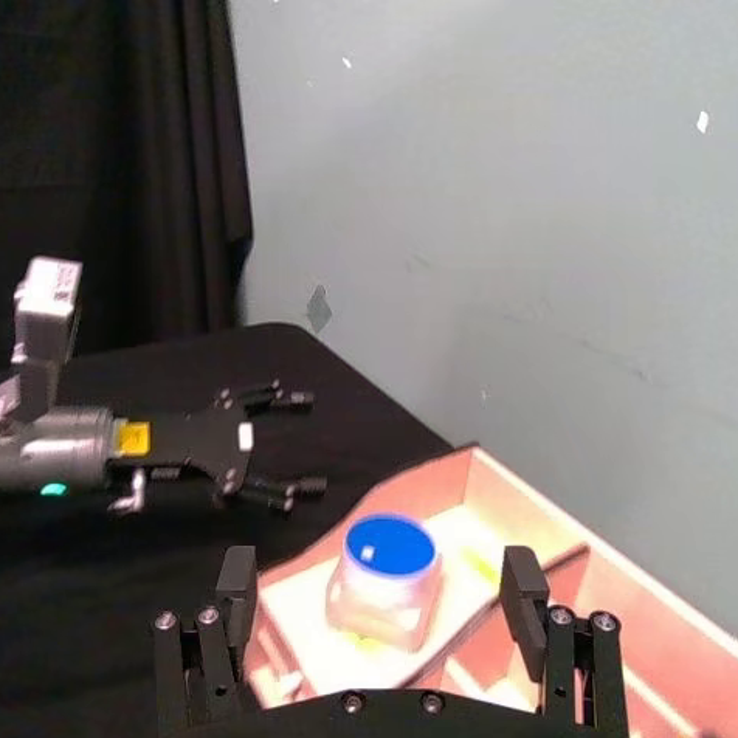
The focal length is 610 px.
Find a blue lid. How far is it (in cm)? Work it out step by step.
Location: (391, 543)
Edge pixels: (346, 545), (433, 545)
Size in the image = 433 − 346 = 87 px
True size ≈ 5.0 cm
Distance from the camera = focal length × true size ÷ size in the image = 610 × 5.0 ÷ 87 = 35.1 cm
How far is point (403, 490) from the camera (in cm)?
42.3
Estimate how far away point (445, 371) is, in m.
0.680
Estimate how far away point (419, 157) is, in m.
0.638
